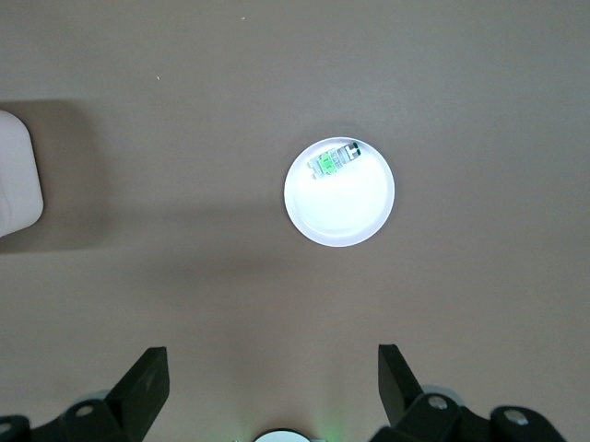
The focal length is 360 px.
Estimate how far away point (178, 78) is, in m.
0.577
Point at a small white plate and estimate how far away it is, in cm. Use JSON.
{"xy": [338, 209], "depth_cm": 61.5}
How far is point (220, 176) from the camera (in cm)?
60.8
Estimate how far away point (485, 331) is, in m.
0.659
